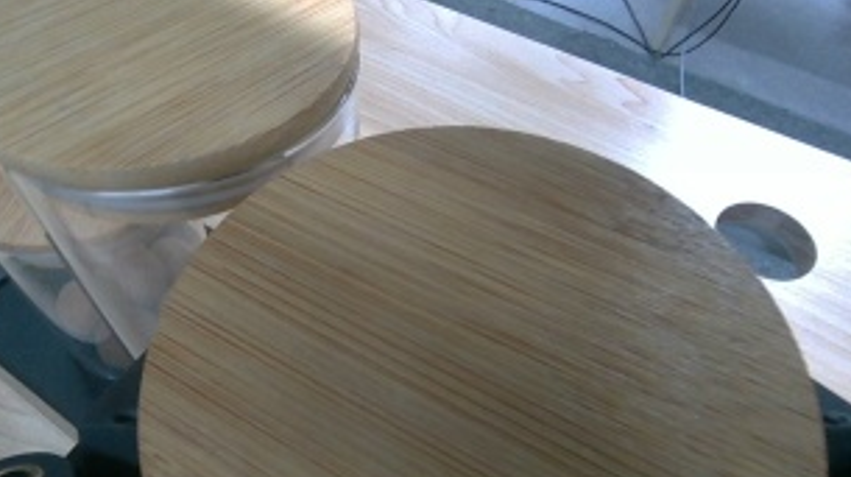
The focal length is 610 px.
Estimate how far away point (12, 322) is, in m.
0.246
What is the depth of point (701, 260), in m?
0.069
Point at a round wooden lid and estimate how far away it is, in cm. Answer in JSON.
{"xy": [481, 439], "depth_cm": 6.2}
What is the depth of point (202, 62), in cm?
9.4
